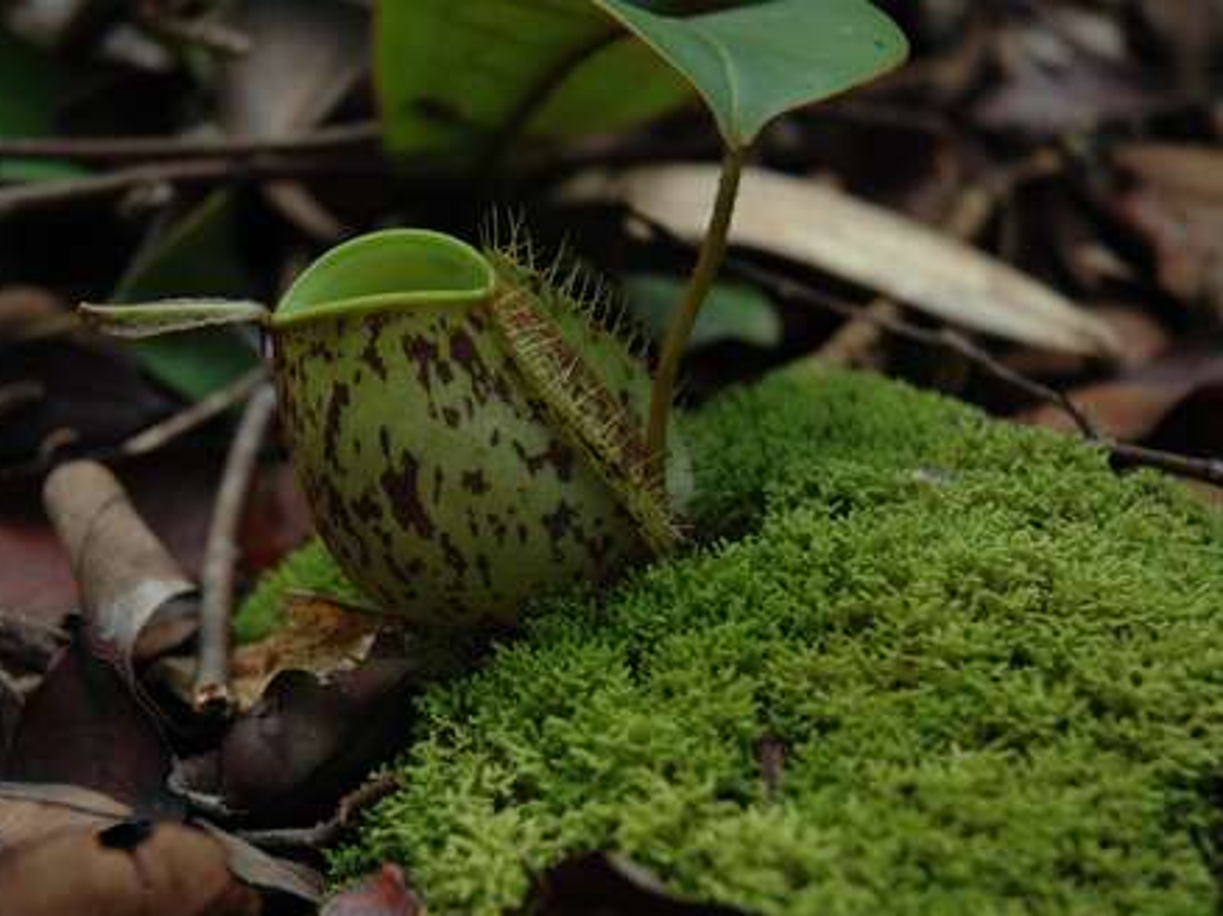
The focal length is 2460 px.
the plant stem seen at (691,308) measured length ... 5.5 centimetres.
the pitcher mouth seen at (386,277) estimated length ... 3.8 centimetres.
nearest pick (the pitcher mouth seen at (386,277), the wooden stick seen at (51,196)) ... The pitcher mouth.
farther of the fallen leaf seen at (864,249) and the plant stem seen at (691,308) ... The fallen leaf.
